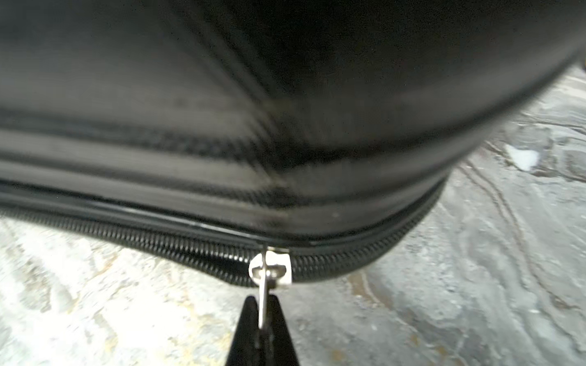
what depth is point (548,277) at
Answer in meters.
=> about 0.20 meters
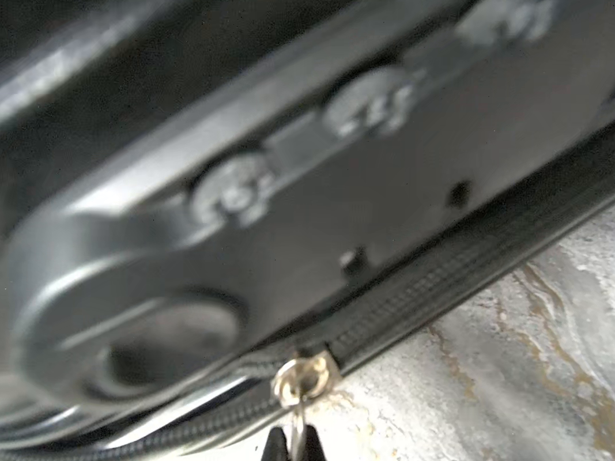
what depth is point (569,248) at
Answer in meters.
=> about 0.18 meters
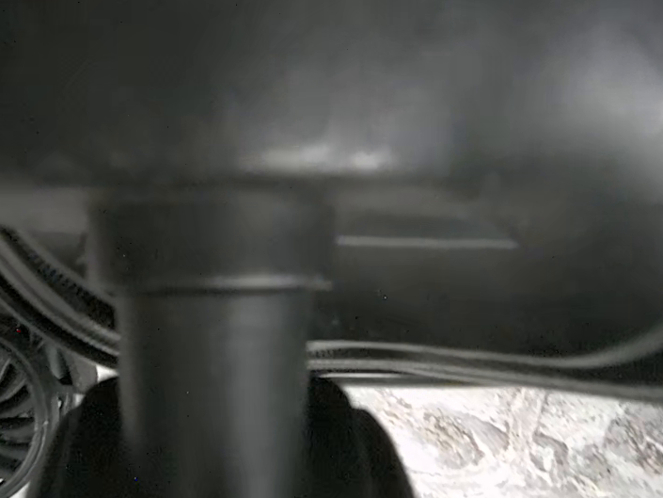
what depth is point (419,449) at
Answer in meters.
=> about 0.31 meters
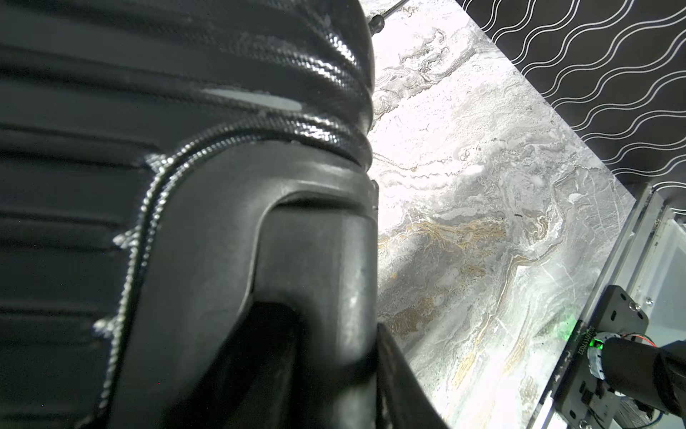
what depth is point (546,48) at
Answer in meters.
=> about 0.39 meters
